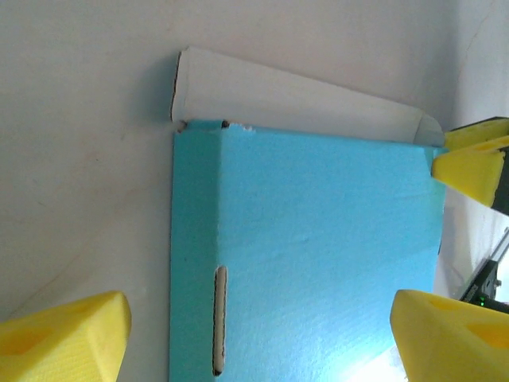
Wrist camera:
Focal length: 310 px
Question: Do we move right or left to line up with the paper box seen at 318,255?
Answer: Should be right.

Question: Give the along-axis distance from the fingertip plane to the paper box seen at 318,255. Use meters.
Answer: Roughly 0.041 m.

